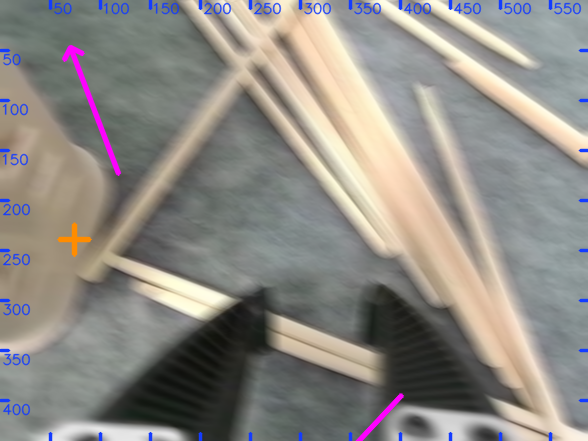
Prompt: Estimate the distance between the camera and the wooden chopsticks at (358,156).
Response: About 17 centimeters.

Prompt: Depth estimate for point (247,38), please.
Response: About 17 centimeters.

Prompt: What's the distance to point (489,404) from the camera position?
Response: About 8 centimeters.

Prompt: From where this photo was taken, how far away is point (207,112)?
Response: About 16 centimeters.

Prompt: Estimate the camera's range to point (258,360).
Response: About 15 centimeters.

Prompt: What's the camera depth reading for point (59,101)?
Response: About 16 centimeters.

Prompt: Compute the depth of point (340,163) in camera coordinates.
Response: About 17 centimeters.

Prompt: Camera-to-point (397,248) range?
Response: About 16 centimeters.

